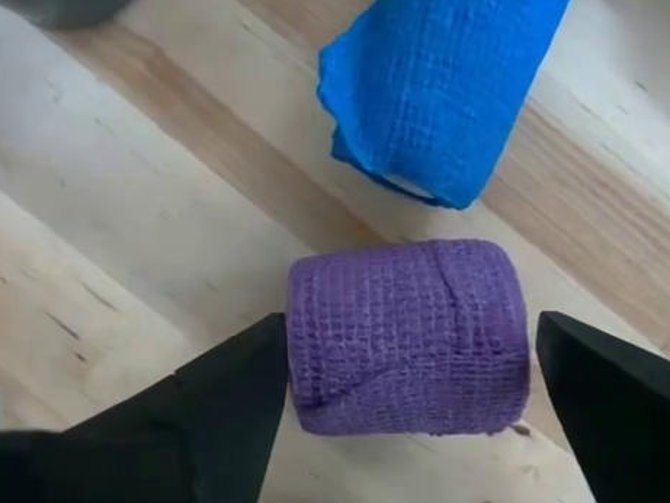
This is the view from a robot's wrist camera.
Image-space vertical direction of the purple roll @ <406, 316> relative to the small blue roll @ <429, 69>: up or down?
Down
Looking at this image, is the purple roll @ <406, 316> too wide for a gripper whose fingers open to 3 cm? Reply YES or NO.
YES
